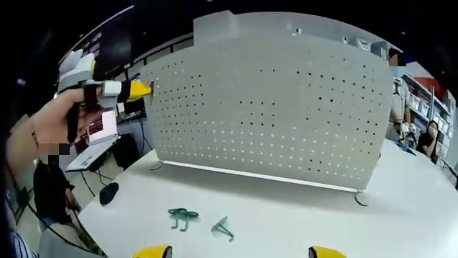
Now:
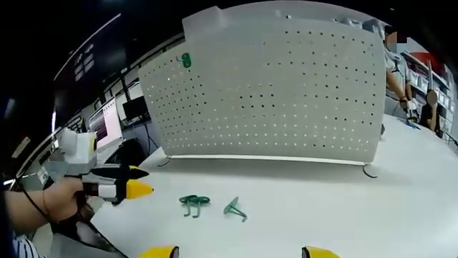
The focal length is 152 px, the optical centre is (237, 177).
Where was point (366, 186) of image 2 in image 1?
[357, 214]
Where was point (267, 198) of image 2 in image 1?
[256, 219]
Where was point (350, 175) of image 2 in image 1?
[341, 202]
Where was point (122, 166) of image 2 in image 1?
moved
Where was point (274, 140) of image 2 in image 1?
[269, 159]
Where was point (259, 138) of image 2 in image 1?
[254, 156]
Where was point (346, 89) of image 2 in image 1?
[349, 115]
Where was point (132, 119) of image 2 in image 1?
[130, 113]
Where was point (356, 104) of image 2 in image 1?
[357, 132]
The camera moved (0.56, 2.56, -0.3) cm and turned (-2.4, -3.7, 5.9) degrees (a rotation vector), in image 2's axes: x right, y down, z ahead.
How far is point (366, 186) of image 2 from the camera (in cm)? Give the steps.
Same point in image 1: (357, 214)
Lens distortion: too large to triangulate
Depth ≈ 26.7 cm
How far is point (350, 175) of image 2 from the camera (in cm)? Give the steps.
Same point in image 1: (341, 202)
Lens distortion: too large to triangulate
Depth ≈ 30.8 cm
